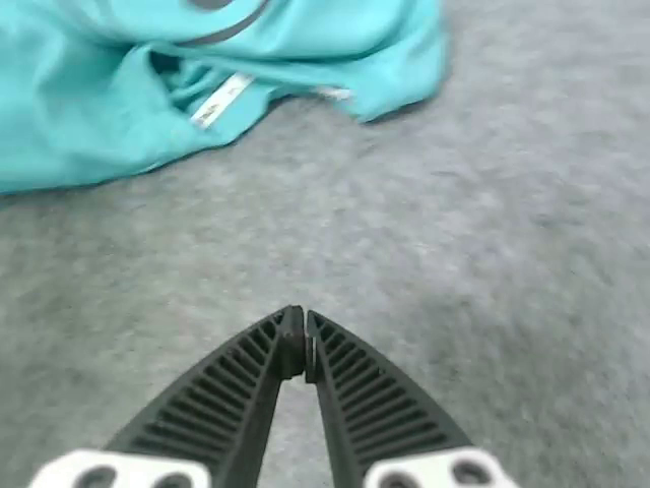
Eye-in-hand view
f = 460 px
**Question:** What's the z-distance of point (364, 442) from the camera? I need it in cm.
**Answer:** 8.4

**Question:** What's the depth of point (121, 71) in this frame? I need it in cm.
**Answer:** 23.6

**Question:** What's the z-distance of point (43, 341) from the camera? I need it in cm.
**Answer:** 21.2

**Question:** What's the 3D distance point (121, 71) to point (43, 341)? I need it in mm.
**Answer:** 138

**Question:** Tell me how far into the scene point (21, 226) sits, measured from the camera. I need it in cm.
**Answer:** 22.8

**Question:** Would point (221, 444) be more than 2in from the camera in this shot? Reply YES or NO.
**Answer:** YES

